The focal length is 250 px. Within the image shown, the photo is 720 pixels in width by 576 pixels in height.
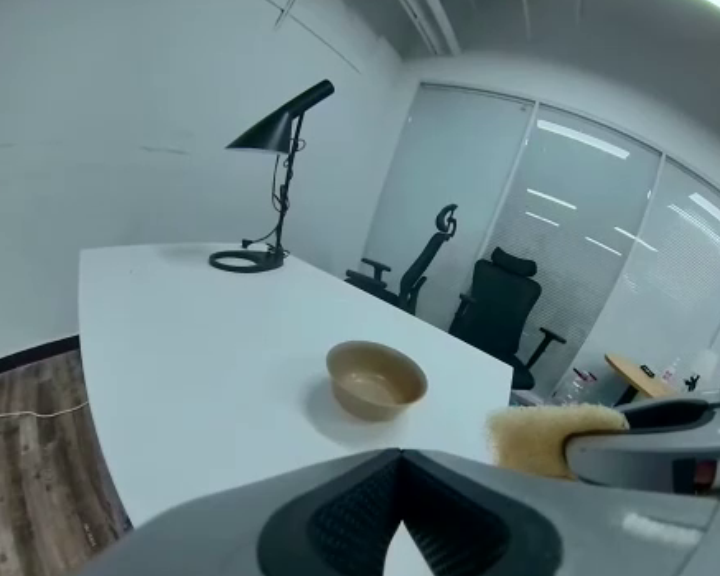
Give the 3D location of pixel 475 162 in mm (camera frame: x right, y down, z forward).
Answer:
(925, -1089, 1871)

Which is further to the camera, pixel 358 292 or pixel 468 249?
pixel 468 249

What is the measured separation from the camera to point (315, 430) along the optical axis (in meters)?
0.213

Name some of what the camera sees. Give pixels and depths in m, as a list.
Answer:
- black desk lamp (272, 129): 0.538 m
- bowl (378, 379): 0.289 m

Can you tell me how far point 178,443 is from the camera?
158mm

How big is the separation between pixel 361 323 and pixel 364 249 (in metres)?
2.130

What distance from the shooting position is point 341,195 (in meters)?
2.116

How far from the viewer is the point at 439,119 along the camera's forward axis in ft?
6.631

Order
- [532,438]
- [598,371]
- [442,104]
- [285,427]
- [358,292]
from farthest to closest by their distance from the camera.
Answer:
[442,104] > [598,371] > [358,292] > [285,427] > [532,438]

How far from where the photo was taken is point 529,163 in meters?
1.613

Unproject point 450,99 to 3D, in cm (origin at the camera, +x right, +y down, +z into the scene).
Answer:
(75.6, -175.7, 194.5)

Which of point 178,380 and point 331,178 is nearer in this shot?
point 178,380

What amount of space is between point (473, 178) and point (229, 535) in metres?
2.307

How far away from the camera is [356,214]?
232.0 cm

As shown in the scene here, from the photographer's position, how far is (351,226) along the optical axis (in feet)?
7.646

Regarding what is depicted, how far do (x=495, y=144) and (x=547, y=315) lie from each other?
146.6 centimetres

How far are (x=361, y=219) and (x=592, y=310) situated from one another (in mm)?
2126

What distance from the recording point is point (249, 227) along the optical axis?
65.35 inches
